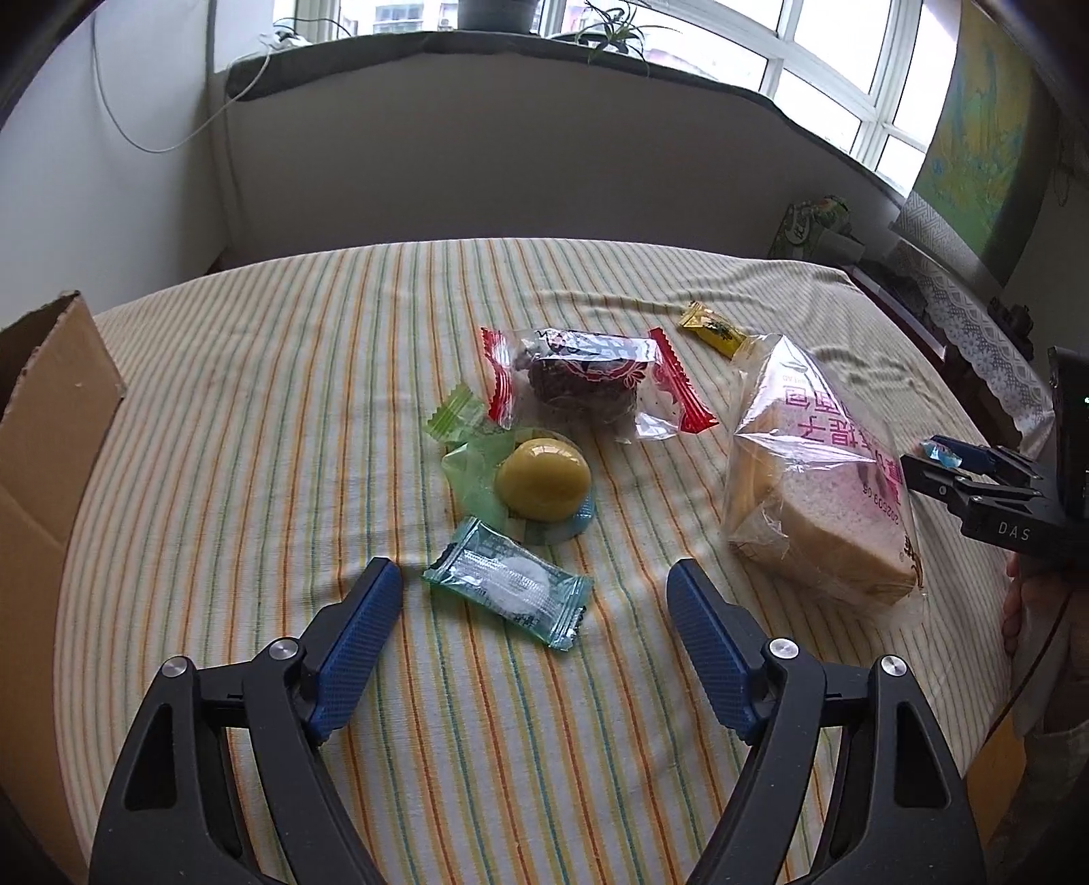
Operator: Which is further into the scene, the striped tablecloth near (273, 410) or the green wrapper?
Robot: The striped tablecloth.
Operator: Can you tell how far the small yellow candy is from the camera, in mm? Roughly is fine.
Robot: 209 mm.
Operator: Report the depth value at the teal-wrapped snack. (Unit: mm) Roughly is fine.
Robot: 112 mm.
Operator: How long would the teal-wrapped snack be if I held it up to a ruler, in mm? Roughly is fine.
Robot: 45 mm.
